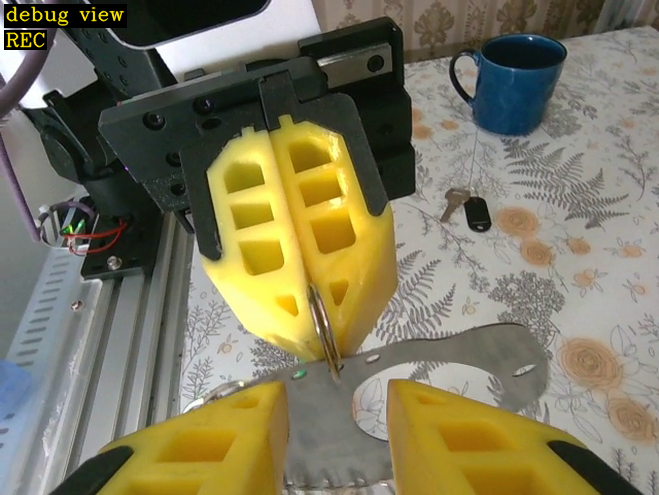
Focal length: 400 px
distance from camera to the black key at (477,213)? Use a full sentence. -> The depth of the black key at (477,213) is 39.9 centimeters.
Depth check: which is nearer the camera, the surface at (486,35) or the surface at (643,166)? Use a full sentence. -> Measured from the camera, the closer of the surface at (486,35) and the surface at (643,166) is the surface at (643,166).
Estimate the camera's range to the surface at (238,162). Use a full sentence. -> Looking through the camera, the surface at (238,162) is about 11.3 centimeters away.
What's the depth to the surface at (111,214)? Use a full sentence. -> The surface at (111,214) has a depth from the camera of 41.6 centimeters.
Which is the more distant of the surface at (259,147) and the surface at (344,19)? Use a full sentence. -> Of the two, the surface at (259,147) and the surface at (344,19), the farther is the surface at (344,19).
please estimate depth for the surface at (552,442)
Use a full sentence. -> Looking through the camera, the surface at (552,442) is about 6.3 centimeters away.
